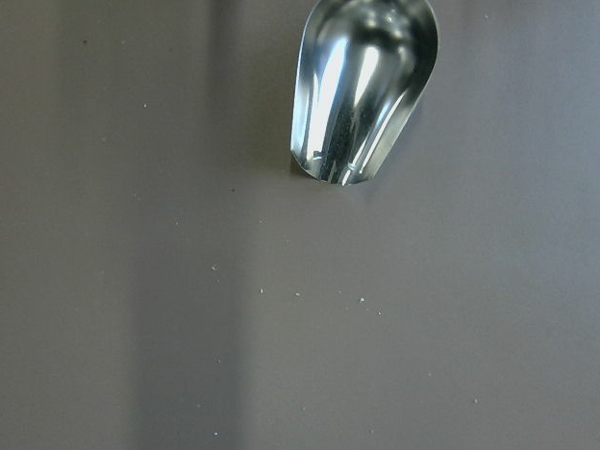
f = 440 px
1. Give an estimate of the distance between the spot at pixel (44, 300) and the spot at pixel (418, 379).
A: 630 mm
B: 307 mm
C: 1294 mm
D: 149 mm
B: 307 mm
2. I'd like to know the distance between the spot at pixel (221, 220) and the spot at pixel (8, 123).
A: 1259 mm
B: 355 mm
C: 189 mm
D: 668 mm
C: 189 mm
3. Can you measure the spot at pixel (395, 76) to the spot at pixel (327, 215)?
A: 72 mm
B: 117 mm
B: 117 mm
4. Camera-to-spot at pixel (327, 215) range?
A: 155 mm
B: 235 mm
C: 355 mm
C: 355 mm
